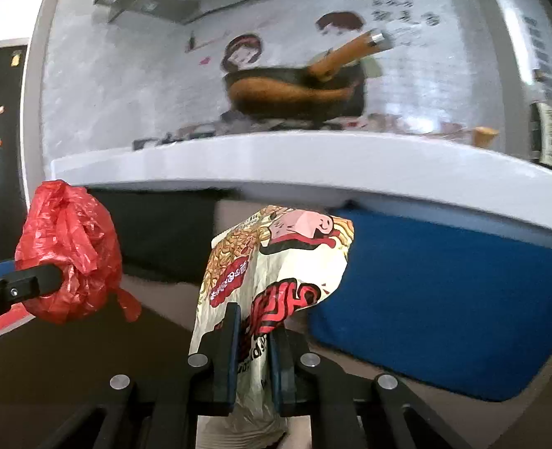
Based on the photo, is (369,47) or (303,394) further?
(369,47)

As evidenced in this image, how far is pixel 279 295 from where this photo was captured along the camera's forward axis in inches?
3.82

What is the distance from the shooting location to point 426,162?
0.189 meters

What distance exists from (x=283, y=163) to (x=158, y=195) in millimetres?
246

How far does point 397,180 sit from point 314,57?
74.9 centimetres

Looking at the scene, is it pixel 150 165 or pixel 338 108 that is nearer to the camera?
pixel 150 165

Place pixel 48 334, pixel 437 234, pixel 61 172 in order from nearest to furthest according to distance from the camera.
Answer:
pixel 437 234 < pixel 48 334 < pixel 61 172

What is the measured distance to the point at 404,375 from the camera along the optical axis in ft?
0.849

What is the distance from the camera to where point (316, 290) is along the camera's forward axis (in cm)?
9.6

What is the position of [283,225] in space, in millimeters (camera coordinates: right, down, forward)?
(4, 0, 123)

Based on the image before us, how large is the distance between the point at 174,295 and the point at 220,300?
37.3cm

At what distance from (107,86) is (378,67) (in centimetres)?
102.8

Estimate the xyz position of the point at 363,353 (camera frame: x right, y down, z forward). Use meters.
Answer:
(0.116, 0.160, 0.280)

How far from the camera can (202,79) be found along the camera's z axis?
3.131 ft

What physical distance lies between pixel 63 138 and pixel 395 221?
1.052 meters

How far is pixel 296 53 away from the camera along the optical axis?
0.754m

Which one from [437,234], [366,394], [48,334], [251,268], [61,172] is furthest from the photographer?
[61,172]

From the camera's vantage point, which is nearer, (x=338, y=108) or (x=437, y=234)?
(x=437, y=234)

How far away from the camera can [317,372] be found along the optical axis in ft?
0.227

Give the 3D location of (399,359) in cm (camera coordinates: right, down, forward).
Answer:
(16.0, 16.3, 25.7)

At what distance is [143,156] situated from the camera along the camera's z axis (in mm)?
358

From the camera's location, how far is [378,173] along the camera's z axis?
0.214m

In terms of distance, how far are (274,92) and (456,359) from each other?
511 millimetres
